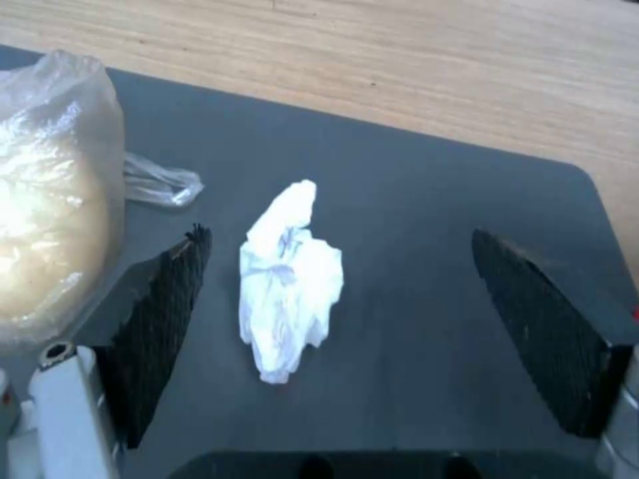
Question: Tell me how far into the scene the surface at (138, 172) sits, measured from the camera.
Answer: 18.8 cm

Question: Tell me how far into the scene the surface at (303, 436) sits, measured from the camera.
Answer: 14.1 cm

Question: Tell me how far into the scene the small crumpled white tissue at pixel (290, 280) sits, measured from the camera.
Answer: 14.3 cm

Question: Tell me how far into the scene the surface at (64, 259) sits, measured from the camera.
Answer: 13.9 cm

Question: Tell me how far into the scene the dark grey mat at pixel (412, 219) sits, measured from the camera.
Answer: 20.0 cm

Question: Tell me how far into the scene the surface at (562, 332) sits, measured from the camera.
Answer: 8.1 cm

